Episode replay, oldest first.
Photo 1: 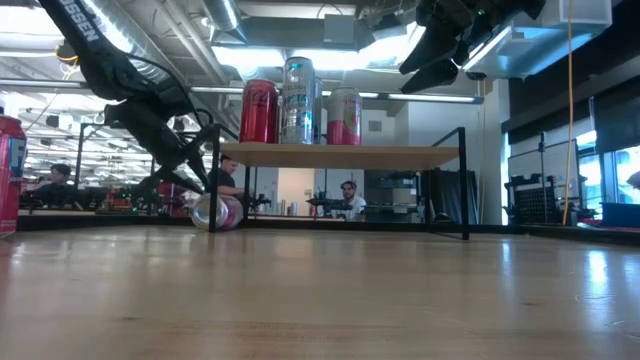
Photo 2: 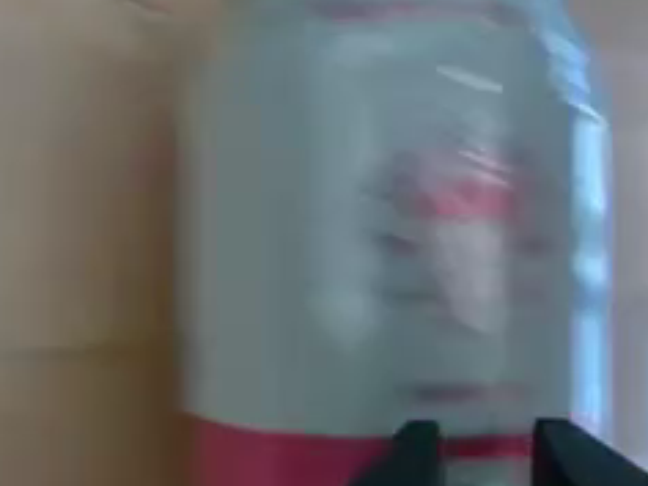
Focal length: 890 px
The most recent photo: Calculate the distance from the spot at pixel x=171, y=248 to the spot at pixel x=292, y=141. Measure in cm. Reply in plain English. Straight line: 4.1 centimeters.
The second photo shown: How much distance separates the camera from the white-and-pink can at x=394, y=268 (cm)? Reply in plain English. Roughly 12.3 centimeters from the viewpoint.
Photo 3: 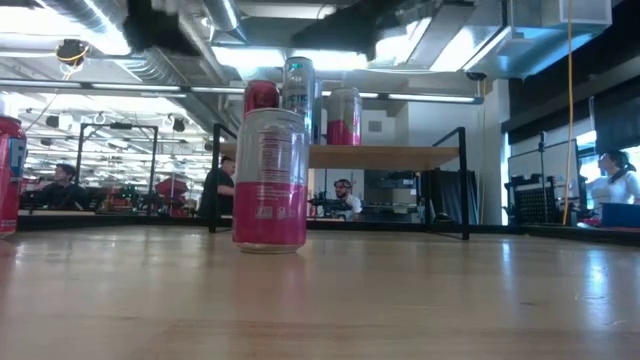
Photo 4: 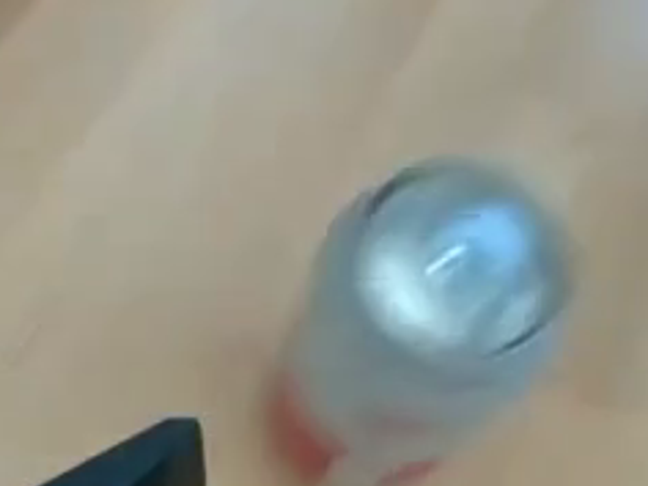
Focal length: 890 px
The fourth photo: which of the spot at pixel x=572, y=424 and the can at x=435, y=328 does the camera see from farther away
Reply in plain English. That's the spot at pixel x=572, y=424.
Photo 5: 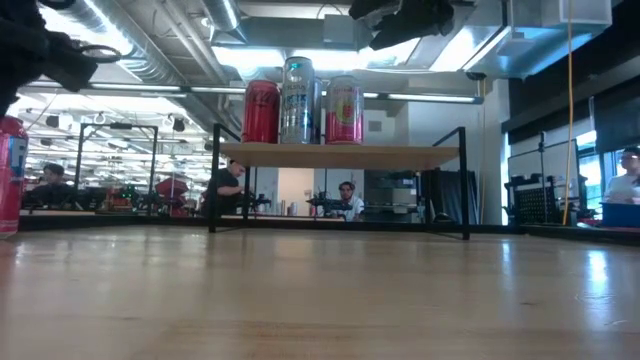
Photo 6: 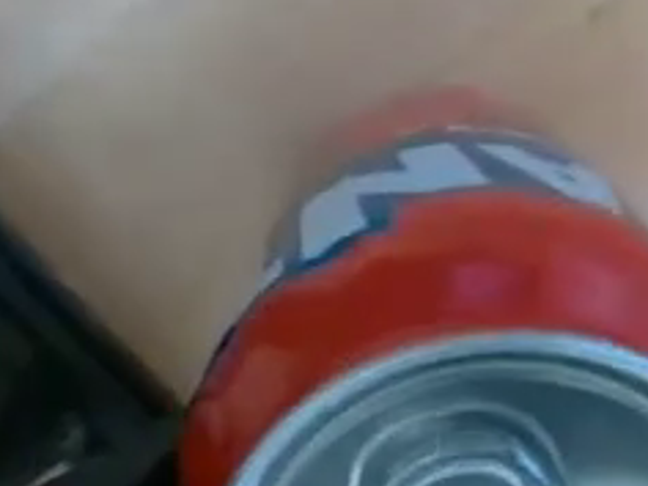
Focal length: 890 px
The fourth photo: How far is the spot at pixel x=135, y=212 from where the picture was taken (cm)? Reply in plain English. That's 33.8 centimeters.
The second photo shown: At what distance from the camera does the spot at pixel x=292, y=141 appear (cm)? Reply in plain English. I'd say 12.7 centimeters.
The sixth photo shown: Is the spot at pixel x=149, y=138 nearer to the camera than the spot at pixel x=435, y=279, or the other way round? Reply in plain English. The spot at pixel x=435, y=279 sits closer.
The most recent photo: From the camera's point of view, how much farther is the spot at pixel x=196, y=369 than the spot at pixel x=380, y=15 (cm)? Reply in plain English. By about 2.8 centimeters.
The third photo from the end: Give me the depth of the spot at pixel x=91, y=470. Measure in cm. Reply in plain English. It's about 9.0 centimeters away.
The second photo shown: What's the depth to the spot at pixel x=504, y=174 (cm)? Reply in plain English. Around 12.6 centimeters.
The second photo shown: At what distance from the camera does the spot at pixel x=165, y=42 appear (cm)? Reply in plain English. 15.8 centimeters.
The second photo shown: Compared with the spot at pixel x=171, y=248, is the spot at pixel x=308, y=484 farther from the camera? No
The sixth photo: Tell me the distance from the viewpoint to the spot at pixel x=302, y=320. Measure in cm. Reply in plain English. Roughly 8.8 centimeters.
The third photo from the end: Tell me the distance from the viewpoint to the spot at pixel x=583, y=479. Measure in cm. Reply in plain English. It's roughly 32.4 centimeters from the lens.
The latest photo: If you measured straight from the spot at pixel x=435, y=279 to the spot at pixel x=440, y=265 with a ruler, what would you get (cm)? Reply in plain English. I'd say 0.2 centimeters.
